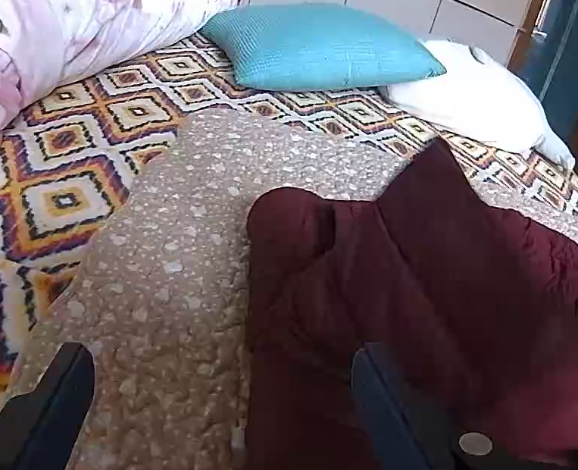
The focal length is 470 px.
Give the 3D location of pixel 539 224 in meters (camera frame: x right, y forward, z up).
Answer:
(0.297, 0.495, 0.011)

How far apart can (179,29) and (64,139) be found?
45.0 cm

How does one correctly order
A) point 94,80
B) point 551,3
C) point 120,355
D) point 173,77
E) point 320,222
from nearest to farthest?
point 120,355, point 320,222, point 94,80, point 173,77, point 551,3

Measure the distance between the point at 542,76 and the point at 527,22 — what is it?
0.602 meters

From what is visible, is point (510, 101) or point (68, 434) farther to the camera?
point (510, 101)

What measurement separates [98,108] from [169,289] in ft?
1.229

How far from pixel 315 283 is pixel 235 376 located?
0.092 metres

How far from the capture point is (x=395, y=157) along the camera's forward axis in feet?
2.403

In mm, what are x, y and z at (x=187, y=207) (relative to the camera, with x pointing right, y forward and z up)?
(-105, 476, 29)

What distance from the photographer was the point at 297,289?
13.99 inches

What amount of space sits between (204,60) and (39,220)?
616 mm

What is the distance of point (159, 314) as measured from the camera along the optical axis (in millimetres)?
349

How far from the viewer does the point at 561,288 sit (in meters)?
0.430

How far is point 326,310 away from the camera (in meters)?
0.342

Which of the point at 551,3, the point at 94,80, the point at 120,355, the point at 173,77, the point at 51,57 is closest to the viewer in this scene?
the point at 120,355

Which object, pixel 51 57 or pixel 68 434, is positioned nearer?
pixel 68 434

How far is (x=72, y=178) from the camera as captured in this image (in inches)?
18.50

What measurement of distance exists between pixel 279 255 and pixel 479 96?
28.86 inches

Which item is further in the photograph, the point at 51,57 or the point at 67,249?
the point at 51,57

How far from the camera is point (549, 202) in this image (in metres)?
0.835

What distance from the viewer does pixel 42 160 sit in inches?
19.04

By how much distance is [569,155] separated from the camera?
968 millimetres

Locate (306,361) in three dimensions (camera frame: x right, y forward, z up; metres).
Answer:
(0.014, 0.324, -0.089)
